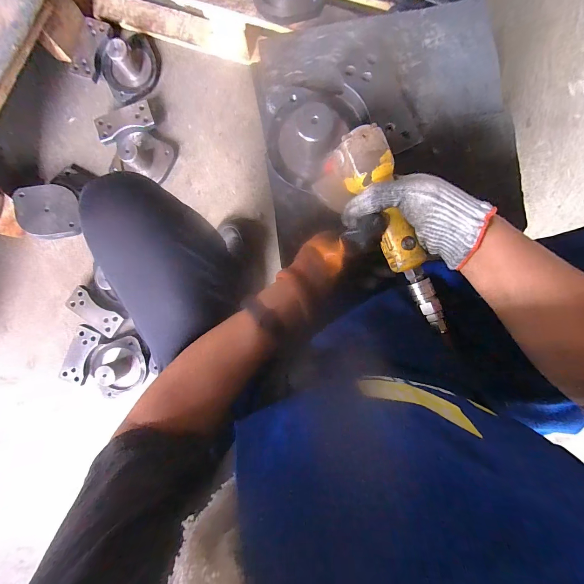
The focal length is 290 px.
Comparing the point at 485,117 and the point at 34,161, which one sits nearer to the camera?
the point at 485,117

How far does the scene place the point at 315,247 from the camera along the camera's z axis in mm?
330

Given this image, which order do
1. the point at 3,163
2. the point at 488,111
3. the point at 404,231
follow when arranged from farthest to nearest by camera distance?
the point at 3,163 → the point at 488,111 → the point at 404,231

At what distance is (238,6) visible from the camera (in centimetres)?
62.6

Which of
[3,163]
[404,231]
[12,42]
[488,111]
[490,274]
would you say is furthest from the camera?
[3,163]

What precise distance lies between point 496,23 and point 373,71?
65.7 cm

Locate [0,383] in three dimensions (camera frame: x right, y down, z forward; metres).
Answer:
(-0.798, 0.252, 0.797)

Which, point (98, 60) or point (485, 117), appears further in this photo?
point (98, 60)

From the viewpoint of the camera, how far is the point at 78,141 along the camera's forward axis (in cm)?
77.3

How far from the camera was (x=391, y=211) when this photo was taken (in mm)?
308

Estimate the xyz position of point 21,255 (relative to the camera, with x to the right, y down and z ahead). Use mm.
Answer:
(-699, -93, 751)

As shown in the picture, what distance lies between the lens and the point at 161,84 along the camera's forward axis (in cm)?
76.6

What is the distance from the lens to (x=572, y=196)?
28.61 inches

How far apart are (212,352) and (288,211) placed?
0.835ft

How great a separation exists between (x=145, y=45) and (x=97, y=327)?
0.74 m

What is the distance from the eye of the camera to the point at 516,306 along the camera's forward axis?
0.903 ft

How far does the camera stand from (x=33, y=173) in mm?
776

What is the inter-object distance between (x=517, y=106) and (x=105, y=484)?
1060 millimetres

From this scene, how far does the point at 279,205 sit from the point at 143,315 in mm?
251

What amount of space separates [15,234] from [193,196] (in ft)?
1.48

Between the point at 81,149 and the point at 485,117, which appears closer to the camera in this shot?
the point at 485,117

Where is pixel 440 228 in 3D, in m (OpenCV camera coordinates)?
(0.148, -0.063, 0.289)

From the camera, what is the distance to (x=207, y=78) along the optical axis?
767 millimetres
